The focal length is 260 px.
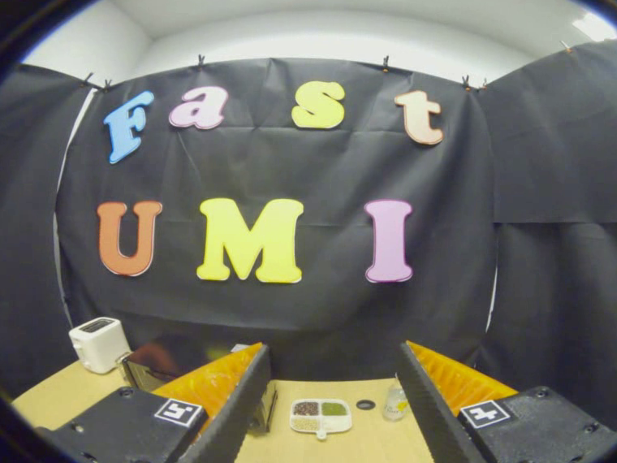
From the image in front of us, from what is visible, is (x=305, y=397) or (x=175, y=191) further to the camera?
(x=175, y=191)

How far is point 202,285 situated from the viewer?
0.81 metres

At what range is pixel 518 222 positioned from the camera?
653 mm

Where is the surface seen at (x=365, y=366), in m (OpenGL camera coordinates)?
(0.187, -0.538, -0.778)

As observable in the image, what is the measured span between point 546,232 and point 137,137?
152.2cm

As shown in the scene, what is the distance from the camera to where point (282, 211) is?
84.7cm

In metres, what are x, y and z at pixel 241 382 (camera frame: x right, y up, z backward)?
(-0.033, -0.077, -0.097)

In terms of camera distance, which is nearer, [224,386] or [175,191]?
[224,386]

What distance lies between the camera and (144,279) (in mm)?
796

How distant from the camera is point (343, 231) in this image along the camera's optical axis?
83.4 cm

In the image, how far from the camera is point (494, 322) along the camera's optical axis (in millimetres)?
708

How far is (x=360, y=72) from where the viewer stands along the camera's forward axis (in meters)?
0.85

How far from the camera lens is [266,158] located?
0.85 metres

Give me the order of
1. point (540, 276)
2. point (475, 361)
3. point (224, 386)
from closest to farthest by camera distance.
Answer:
point (224, 386)
point (540, 276)
point (475, 361)

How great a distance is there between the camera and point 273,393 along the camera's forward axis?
0.59 m

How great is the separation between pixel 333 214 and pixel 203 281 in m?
0.50

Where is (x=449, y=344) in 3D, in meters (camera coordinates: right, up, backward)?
(0.504, -0.472, -0.765)

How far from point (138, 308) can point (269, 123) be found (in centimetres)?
90.1

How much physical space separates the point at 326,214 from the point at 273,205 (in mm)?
175

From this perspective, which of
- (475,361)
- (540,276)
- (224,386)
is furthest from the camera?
(475,361)

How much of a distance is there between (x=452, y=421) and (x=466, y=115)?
112.6cm

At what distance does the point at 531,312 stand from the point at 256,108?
1.24 metres
